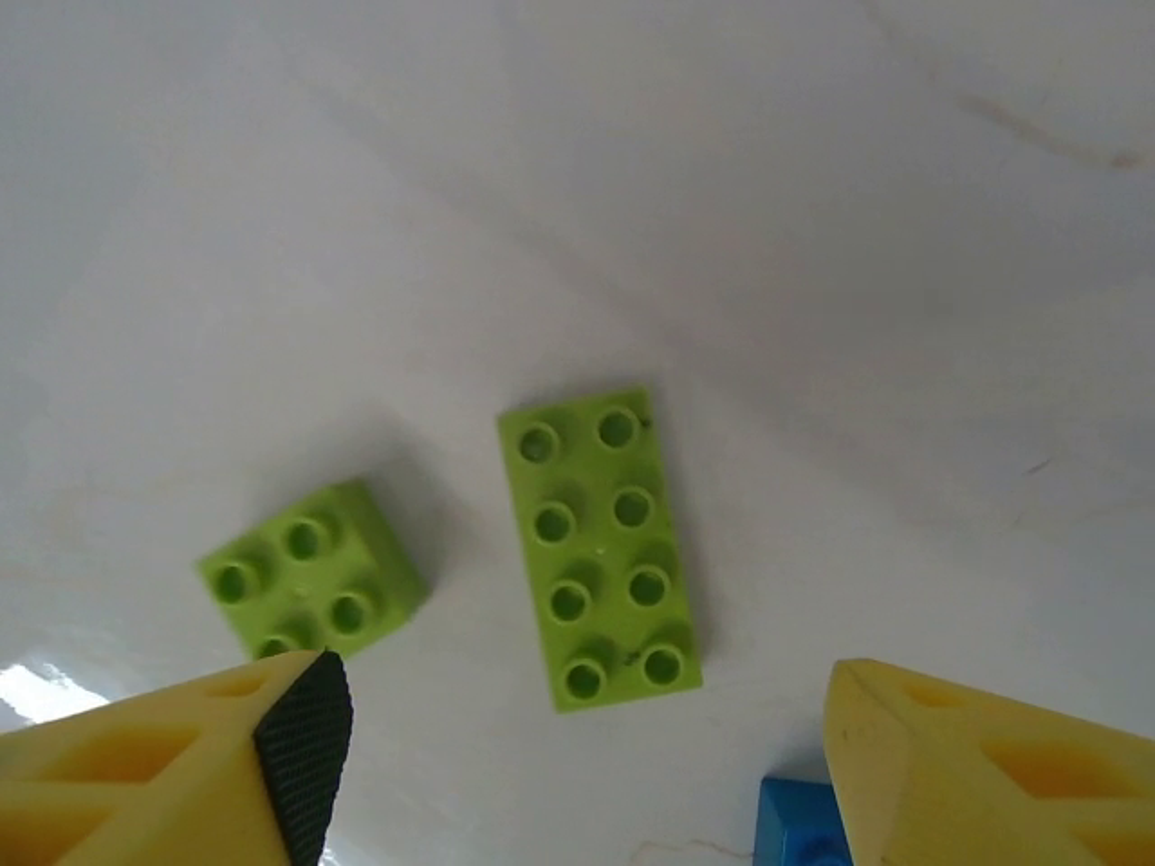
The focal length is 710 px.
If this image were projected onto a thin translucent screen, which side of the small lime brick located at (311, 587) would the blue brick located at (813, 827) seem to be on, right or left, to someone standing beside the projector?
Right.
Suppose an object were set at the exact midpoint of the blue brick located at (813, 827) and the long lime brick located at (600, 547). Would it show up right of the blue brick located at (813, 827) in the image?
No.
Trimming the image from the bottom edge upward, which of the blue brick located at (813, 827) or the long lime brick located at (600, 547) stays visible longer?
The long lime brick.
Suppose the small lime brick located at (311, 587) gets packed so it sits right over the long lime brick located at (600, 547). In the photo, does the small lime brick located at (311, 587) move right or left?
Right.
